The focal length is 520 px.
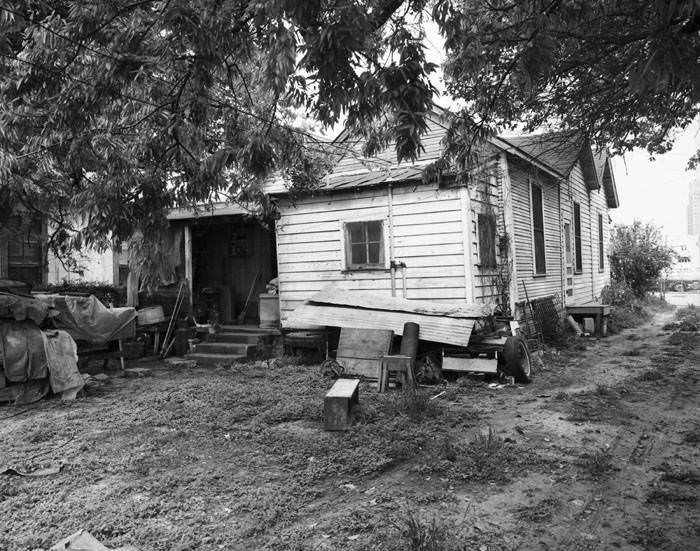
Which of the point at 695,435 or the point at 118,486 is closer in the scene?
the point at 118,486

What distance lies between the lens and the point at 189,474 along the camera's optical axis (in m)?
4.79

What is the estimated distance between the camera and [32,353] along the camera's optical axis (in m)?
8.06

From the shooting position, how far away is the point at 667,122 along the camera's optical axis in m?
7.66

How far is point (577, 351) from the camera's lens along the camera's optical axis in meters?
12.2

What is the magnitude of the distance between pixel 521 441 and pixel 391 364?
2.86 m

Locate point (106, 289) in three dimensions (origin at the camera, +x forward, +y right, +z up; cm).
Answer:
(1273, -600, -34)

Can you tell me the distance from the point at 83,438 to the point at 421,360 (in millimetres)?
5492

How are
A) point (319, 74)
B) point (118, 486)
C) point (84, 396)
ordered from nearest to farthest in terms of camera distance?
point (319, 74)
point (118, 486)
point (84, 396)

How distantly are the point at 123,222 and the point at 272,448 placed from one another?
2.83m

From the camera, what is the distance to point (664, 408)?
274 inches

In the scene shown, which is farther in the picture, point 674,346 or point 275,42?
point 674,346

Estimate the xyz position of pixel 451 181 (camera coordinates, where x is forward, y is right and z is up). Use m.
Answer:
(9.97, 1.96, 1.81)

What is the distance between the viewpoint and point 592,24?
19.7 feet

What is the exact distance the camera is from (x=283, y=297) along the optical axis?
39.9ft

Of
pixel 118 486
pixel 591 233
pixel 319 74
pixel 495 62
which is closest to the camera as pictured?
pixel 319 74

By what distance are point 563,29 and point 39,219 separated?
9.65m

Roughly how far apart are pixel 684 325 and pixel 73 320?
1661 cm

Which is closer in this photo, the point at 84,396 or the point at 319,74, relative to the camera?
the point at 319,74

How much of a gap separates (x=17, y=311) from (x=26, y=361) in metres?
0.79

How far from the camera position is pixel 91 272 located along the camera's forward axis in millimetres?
13164

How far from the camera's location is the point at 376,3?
13.4 ft

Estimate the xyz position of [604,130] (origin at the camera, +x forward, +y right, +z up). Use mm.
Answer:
(7398, 3645, 2077)
